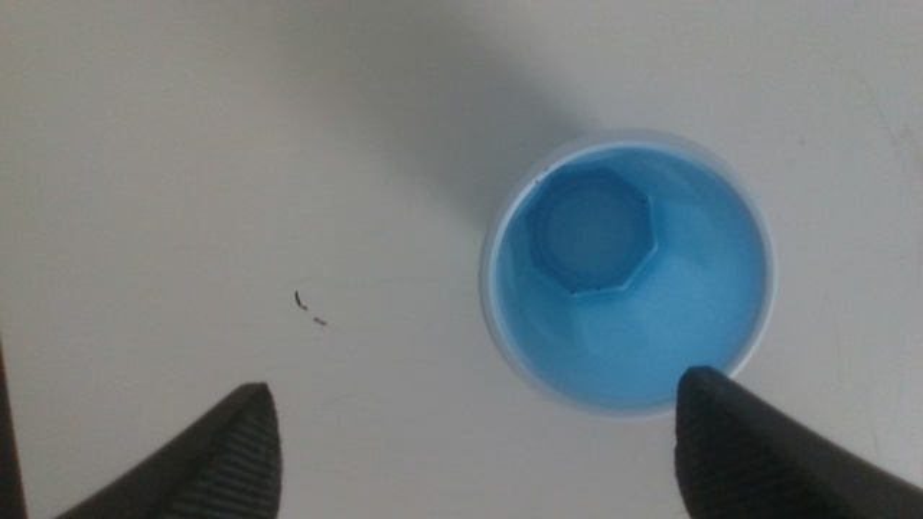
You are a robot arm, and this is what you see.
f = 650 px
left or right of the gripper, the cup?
In the photo, the cup is found to the right of the gripper.
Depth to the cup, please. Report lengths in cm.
Measured from the camera, the cup is 22.9 cm away.
